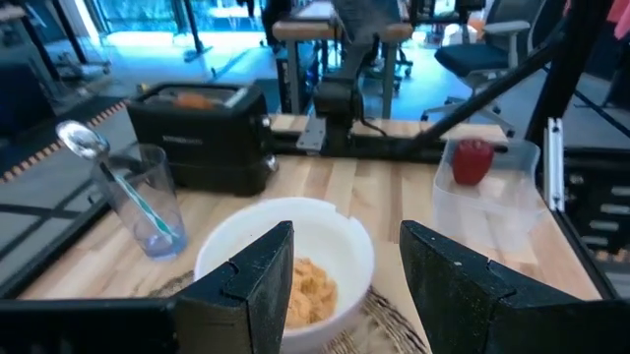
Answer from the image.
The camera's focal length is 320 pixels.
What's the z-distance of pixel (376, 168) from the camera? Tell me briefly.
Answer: In camera coordinates, pixel (376, 168) has a depth of 0.633 metres.
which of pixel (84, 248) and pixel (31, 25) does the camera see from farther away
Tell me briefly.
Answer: Between pixel (84, 248) and pixel (31, 25), the object deeper in the scene is pixel (31, 25).
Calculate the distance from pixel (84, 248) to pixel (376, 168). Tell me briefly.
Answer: The real-world distance between pixel (84, 248) and pixel (376, 168) is approximately 0.512 metres.
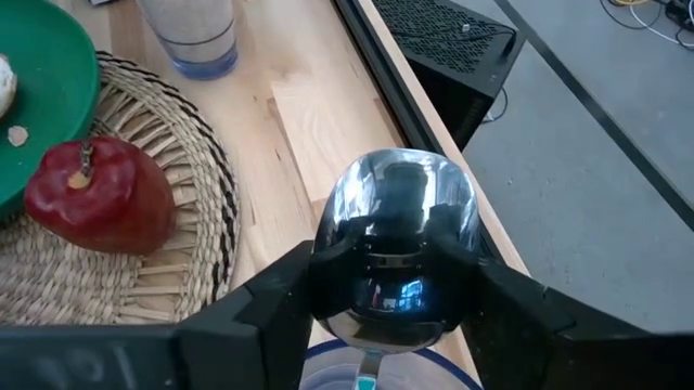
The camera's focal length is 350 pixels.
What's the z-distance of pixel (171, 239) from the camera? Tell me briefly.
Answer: In camera coordinates, pixel (171, 239) has a depth of 0.253 metres.
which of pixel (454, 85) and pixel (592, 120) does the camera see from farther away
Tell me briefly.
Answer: Between pixel (454, 85) and pixel (592, 120), the object deeper in the scene is pixel (592, 120).
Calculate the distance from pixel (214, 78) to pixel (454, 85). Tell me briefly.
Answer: The real-world distance between pixel (214, 78) and pixel (454, 85) is approximately 0.531 metres.
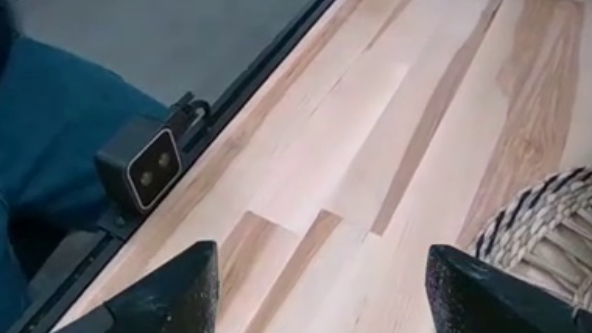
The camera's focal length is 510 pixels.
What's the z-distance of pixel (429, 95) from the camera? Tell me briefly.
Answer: In camera coordinates, pixel (429, 95) has a depth of 0.422 metres.
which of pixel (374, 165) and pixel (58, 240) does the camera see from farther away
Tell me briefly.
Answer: Between pixel (374, 165) and pixel (58, 240), the object deeper in the scene is pixel (58, 240).
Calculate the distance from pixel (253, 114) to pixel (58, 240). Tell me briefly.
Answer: The real-world distance between pixel (253, 114) and pixel (58, 240) is approximately 0.454 metres.
